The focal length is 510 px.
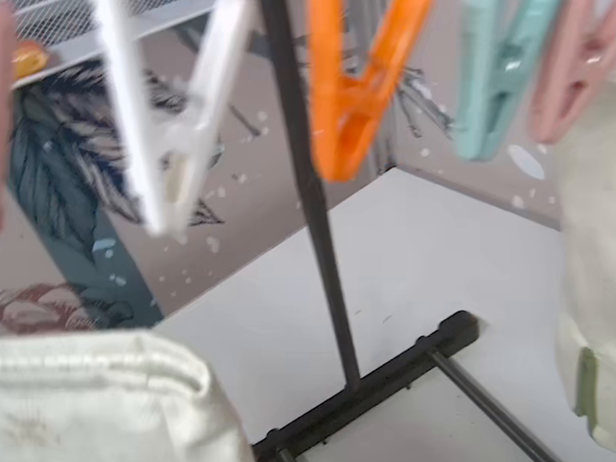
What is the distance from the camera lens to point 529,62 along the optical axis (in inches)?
6.52

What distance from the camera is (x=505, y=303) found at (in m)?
0.59

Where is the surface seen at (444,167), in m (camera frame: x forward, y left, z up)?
(0.857, -0.226, 0.093)

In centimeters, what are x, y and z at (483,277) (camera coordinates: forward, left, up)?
(63.2, -22.2, -5.7)

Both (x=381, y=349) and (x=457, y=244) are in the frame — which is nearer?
(x=381, y=349)

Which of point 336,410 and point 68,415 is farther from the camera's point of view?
point 336,410

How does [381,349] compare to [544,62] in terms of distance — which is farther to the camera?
[381,349]

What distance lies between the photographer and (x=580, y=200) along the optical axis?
258 millimetres

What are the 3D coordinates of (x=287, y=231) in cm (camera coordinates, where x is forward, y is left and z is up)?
(88.3, 3.1, -0.6)

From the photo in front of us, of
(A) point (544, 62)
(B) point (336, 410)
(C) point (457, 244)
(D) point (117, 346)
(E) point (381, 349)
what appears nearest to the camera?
(D) point (117, 346)

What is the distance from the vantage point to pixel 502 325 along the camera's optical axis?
1.841ft

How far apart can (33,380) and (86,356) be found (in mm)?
21

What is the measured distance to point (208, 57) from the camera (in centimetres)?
13.8

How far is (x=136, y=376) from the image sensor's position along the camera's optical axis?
12.3cm

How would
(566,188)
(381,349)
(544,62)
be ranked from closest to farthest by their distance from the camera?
(544,62), (566,188), (381,349)

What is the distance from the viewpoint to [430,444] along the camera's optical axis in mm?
466

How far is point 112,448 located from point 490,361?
1.546ft

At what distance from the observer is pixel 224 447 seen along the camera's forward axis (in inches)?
4.71

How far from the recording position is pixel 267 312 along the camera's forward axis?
0.67 m

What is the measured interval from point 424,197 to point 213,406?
718mm

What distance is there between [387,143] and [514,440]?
0.58 m

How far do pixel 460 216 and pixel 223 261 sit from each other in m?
0.37

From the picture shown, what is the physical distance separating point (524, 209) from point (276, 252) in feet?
1.22
